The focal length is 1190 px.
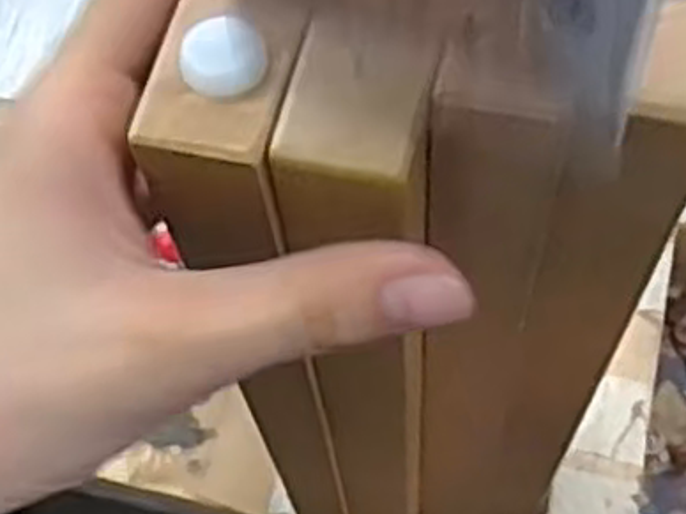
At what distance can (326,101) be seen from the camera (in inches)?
8.93

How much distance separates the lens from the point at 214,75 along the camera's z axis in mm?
228

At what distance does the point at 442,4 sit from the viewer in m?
0.179

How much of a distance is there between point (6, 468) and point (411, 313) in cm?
8.1

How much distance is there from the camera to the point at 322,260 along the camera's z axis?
8.58 inches

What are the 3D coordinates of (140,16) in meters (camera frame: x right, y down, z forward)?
(-0.041, -0.049, 0.241)

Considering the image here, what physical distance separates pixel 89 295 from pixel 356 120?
60mm

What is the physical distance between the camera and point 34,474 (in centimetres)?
22.0

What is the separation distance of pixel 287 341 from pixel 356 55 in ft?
0.185

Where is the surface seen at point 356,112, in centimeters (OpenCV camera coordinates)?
(0.2, -2.7, 22.6)

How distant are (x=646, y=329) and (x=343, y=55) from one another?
0.446 meters

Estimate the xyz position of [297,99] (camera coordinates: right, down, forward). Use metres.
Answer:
(-0.009, -0.030, 0.227)

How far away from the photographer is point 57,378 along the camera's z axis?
0.218 meters

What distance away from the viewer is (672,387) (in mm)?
699

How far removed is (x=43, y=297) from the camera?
218 millimetres

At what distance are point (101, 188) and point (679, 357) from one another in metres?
0.539

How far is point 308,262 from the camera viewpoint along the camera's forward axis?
218mm
